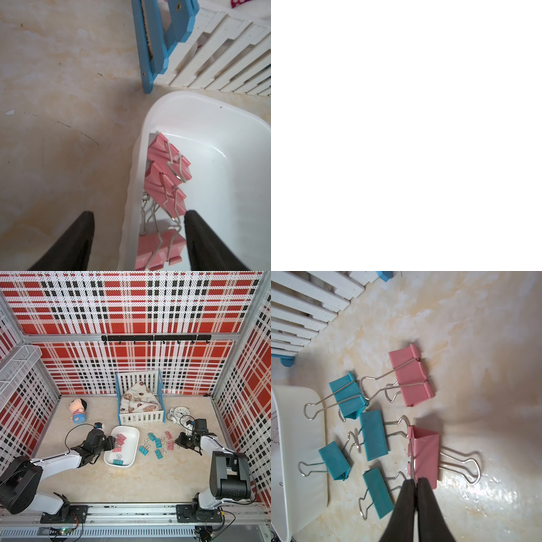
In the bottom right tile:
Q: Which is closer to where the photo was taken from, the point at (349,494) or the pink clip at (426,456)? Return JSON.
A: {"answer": "pink clip at (426,456)"}
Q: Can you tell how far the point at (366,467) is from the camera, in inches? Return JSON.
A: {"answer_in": 8.5}
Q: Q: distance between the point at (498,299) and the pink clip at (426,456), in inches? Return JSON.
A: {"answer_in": 4.9}
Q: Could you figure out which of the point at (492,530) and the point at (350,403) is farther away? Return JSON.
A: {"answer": "point at (350,403)"}
